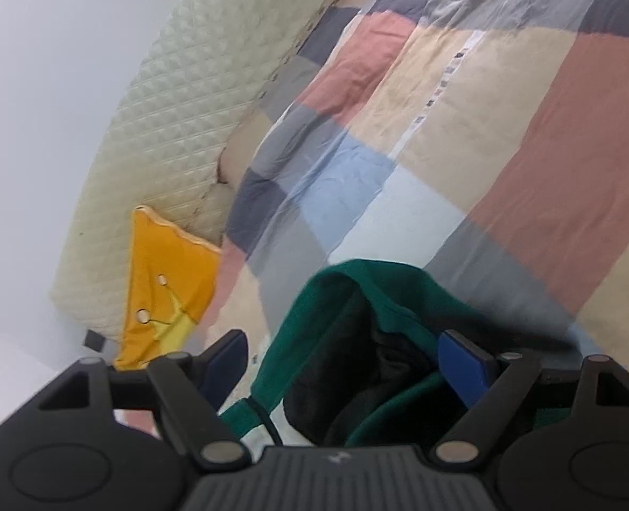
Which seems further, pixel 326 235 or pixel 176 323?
pixel 176 323

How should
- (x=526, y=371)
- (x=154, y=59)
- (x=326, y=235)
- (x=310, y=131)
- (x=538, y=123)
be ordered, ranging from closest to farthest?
(x=526, y=371) → (x=538, y=123) → (x=326, y=235) → (x=310, y=131) → (x=154, y=59)

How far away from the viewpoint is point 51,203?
1.174 m

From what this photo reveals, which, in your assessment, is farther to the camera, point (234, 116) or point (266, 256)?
point (234, 116)

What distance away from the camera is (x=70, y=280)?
126.1 centimetres

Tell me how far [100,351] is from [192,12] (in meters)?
1.391

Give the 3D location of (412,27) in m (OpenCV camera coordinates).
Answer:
(0.172, -0.413, 0.627)

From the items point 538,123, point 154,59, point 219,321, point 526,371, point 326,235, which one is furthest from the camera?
point 154,59

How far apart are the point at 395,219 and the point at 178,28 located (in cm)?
88.4

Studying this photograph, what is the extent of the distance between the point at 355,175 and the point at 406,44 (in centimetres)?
26.6

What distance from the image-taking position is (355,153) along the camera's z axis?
655mm

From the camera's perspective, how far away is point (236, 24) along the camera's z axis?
36.77 inches

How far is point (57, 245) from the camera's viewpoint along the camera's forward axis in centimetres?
125.2

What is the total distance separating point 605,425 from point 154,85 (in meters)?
1.190

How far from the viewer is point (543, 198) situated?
0.285 m

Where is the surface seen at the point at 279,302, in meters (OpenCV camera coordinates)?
(-0.057, 0.076, 0.644)

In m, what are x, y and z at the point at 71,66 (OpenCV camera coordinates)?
(-0.768, -0.573, 0.976)

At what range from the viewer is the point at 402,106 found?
592 millimetres

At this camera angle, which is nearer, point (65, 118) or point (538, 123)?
point (538, 123)

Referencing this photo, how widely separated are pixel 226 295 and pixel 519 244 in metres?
0.677

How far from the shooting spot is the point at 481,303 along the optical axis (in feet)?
0.980

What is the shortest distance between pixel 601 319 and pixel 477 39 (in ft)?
1.460

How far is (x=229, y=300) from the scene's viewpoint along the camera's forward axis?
33.00 inches
